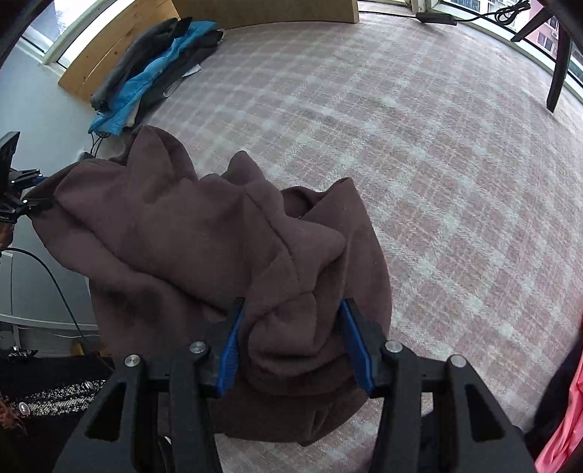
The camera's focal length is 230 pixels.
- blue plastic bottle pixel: blue plastic bottle not visible
